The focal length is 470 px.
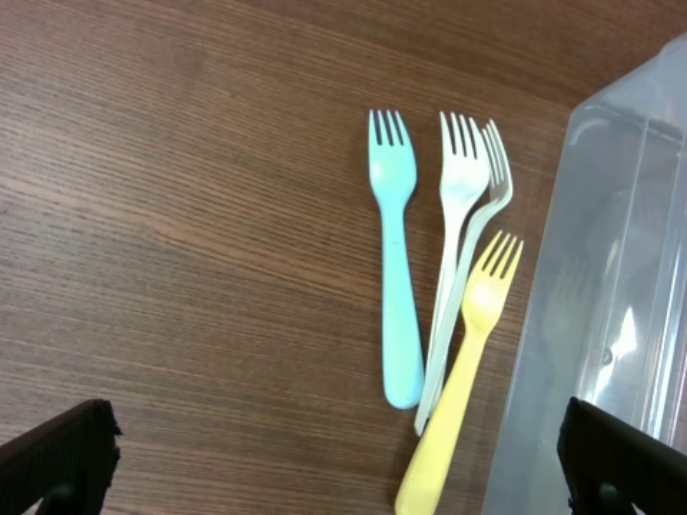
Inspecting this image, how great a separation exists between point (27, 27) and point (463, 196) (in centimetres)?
22.9

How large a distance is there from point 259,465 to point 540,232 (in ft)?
0.66

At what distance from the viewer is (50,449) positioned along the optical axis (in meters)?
0.07

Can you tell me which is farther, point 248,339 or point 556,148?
point 556,148

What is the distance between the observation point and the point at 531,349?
264 millimetres

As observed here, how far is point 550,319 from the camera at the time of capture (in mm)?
268

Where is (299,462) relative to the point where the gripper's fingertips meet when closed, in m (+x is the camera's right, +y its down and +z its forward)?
(-0.020, 0.068, 0.135)

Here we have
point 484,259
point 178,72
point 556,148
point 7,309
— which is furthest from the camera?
point 556,148

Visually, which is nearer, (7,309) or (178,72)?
(7,309)

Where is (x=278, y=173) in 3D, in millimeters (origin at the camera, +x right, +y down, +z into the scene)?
(-34, -43, 240)

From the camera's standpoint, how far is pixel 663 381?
0.28 meters

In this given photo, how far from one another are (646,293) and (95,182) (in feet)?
1.04

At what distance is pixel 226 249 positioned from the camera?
0.23 m

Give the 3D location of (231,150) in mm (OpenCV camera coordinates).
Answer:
(-57, -54, 235)

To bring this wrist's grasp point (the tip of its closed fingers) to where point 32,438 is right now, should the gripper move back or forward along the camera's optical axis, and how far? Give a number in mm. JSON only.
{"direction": "back", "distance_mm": 22}

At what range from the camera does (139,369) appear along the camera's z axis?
0.712ft

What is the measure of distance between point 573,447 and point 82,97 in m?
0.24

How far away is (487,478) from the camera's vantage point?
0.826ft

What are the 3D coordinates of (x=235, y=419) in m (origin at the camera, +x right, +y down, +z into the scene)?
(-0.053, 0.079, 0.225)

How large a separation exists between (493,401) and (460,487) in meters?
0.05

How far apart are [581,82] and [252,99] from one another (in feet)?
0.67

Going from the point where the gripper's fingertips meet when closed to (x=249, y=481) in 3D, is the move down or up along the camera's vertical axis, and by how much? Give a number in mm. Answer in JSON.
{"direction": "down", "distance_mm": 75}

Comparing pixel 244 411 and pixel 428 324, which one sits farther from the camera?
pixel 428 324

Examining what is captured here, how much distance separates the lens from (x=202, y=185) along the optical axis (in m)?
0.23

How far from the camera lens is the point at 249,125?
0.783ft

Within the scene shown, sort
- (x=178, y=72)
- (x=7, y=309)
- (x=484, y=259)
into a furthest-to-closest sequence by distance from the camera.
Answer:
(x=484, y=259)
(x=178, y=72)
(x=7, y=309)

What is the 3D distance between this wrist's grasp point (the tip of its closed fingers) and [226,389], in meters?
0.14
